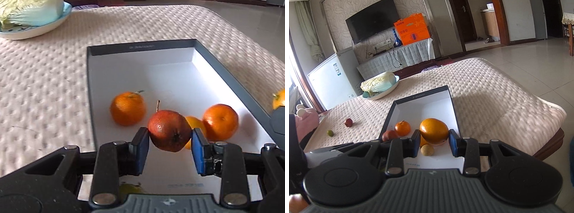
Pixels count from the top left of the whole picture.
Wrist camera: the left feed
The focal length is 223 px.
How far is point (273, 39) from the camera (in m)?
1.927
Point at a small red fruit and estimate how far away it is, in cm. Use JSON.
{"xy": [170, 130], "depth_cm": 14.2}
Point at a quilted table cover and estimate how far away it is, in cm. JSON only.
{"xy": [22, 84], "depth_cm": 27.1}
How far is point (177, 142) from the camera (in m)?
0.143
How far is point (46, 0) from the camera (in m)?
0.381
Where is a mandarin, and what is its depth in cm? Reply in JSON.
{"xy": [128, 108], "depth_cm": 22.4}
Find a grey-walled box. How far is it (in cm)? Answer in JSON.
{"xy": [141, 46], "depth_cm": 32.6}
